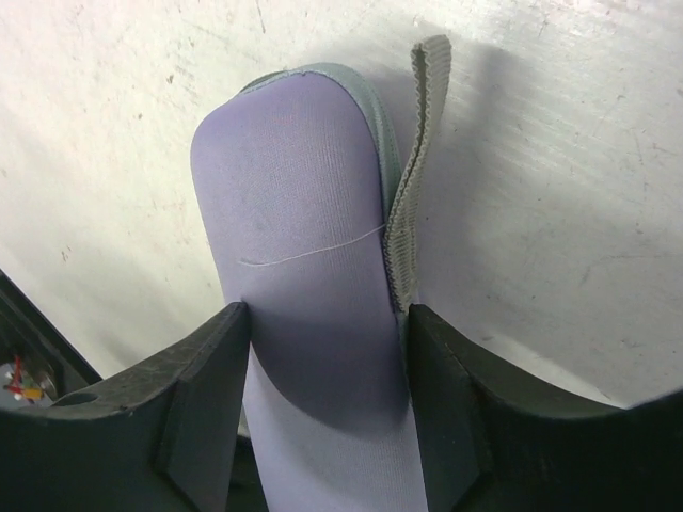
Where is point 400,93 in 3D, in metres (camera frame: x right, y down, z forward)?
(0.018, -0.050, 0.142)

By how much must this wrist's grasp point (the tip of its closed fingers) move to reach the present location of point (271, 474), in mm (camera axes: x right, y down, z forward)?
(-19, 55, 5)

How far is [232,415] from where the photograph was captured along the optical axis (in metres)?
0.12

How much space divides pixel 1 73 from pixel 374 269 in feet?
1.02

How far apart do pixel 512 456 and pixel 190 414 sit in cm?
5.5

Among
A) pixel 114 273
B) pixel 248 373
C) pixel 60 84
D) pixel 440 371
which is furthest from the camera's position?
pixel 114 273

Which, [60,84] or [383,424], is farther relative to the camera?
[60,84]

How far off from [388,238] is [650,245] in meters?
0.07

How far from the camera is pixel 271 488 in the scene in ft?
0.52

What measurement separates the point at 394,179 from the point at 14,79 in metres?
0.29

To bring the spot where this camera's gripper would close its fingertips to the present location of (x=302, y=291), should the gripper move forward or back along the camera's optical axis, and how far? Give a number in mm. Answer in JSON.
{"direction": "back", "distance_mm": 21}

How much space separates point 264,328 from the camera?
0.450 feet

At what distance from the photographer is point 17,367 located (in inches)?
19.59

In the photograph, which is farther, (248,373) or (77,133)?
(77,133)

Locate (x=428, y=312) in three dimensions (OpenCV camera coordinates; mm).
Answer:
(25, 16, 131)

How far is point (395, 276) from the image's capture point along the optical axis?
13.2cm

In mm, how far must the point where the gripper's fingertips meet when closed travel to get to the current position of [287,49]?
91

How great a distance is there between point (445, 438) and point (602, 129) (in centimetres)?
8.3

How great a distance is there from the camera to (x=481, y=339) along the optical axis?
157mm

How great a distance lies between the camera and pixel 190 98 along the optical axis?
198 millimetres

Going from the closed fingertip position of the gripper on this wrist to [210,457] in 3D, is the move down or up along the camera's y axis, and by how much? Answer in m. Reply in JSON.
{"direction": "down", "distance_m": 0.025}

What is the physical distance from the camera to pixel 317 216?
122 millimetres

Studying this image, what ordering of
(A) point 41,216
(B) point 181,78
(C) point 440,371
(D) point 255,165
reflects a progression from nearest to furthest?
(C) point 440,371
(D) point 255,165
(B) point 181,78
(A) point 41,216

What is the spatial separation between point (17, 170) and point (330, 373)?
0.33m

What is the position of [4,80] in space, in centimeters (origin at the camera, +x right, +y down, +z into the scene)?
(-22.0, -11.5, 29.7)

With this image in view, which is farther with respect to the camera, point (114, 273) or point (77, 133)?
point (114, 273)

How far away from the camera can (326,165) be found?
119mm
